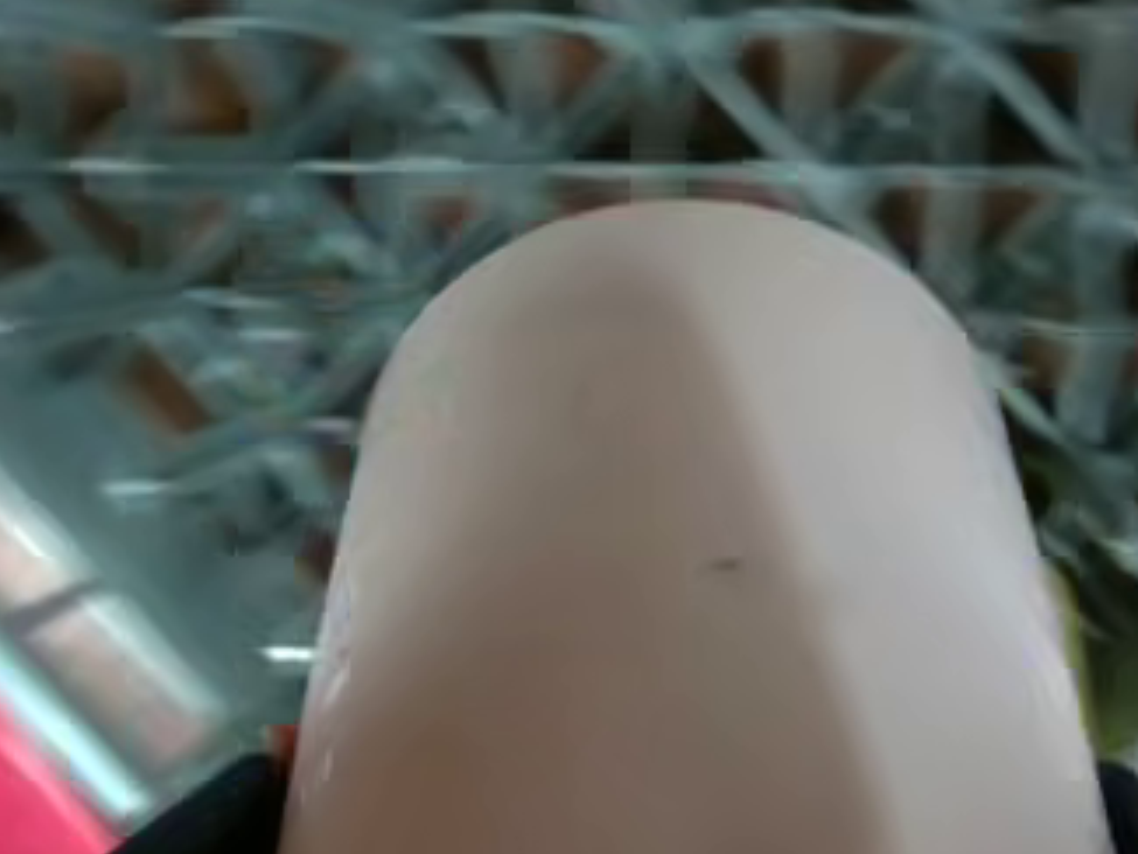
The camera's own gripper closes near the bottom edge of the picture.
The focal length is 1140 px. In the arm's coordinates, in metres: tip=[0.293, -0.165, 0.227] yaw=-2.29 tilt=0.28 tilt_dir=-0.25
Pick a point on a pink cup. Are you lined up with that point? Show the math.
Pink cup: at (705, 596)
Where the gripper would land: (785, 384)
Offset right in the image ~ 0.004 m
Offset up in the image ~ 0.025 m (measured in the arm's xy plane; from this camera angle, the point appears below the landing spot)
Image right, in the arm's axes = (cos(yaw), sin(yaw)) = (cos(-2.29), sin(-2.29)) = (-0.659, -0.752)
Image up, in the arm's axes = (-sin(yaw), cos(yaw)) = (0.752, -0.659)
Move = offset right * image right + offset up * image up = 0.004 * (-0.659, -0.752) + 0.025 * (0.752, -0.659) = (0.016, -0.019) m
Goal = tip + move = (0.293, -0.165) + (0.016, -0.019) = (0.309, -0.184) m
Distance to move = sqrt(0.016**2 + (-0.019)**2) = 0.025 m
Lined up (within 0.02 m)? 0.025 >= 0.02, so no
